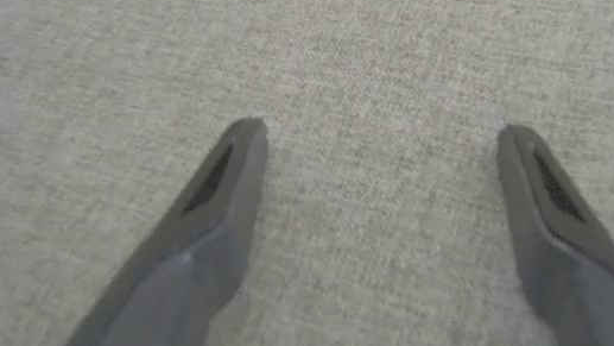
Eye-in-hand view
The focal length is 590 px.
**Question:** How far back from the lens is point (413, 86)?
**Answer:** Roughly 11.2 cm.

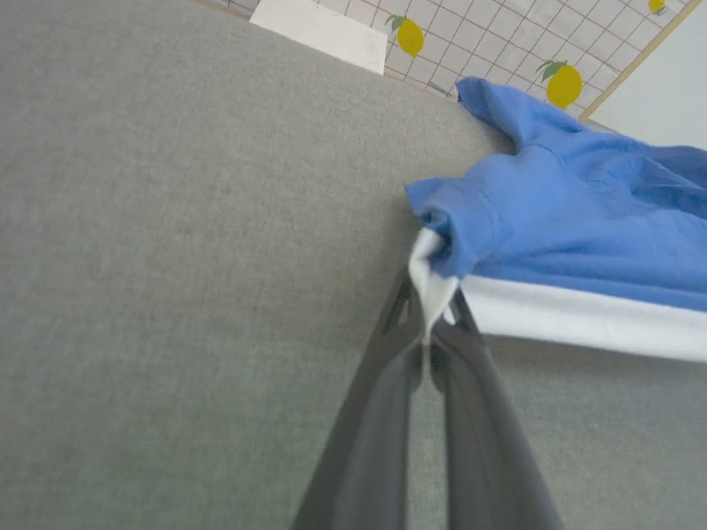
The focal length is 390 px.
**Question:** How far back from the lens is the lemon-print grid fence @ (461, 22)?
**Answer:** Roughly 68.3 cm.

